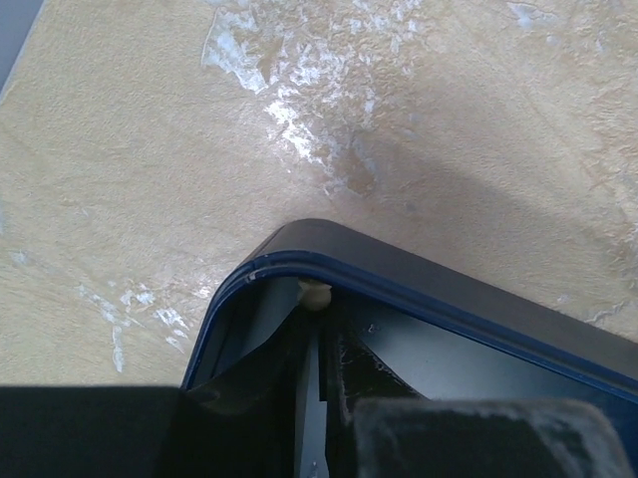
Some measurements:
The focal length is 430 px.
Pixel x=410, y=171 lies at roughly 6 inches from the camera.
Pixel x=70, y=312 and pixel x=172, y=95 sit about 3 inches from each other.
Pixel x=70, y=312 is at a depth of 6 inches.
